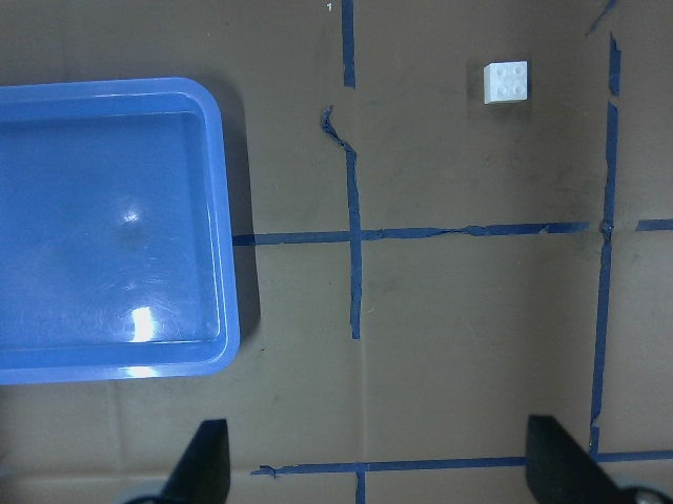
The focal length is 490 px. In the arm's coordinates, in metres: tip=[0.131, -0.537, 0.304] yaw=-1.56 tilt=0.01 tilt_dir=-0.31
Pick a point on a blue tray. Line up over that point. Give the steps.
Blue tray: pixel (118, 288)
Spot straight below the gripper: (351, 279)
Error right in the image ≈ -0.223 m
Error up in the image ≈ -0.005 m
Image right, in the arm's axes = (cos(yaw), sin(yaw)) = (cos(-1.56), sin(-1.56)) = (0.011, -1.000)
Image up, in the arm's axes = (-sin(yaw), cos(yaw)) = (1.000, 0.011)
Move = error right * image right + error up * image up = -0.223 * (0.011, -1.000) + (-0.005) * (1.000, 0.011) = (-0.007, 0.223) m
Target = tip + move = (0.131, -0.537) + (-0.007, 0.223) = (0.124, -0.314) m
Length of the move = sqrt((-0.007)^2 + 0.223^2) = 0.223 m
Already lined up (within 0.02 m)? 0.223 >= 0.02, so no
